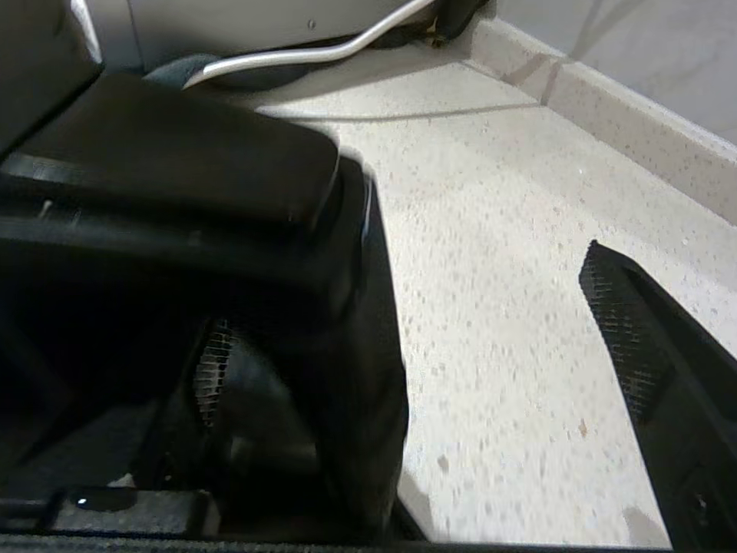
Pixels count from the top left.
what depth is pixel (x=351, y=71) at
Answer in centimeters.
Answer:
50.7 centimeters
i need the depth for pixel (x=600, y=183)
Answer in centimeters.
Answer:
41.0 centimeters
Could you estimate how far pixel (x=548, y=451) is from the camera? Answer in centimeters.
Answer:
23.9 centimeters
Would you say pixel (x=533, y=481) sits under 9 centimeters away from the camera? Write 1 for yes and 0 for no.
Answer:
0
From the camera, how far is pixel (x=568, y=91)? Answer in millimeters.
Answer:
471 millimeters
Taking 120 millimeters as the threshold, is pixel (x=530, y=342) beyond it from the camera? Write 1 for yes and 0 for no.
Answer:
1
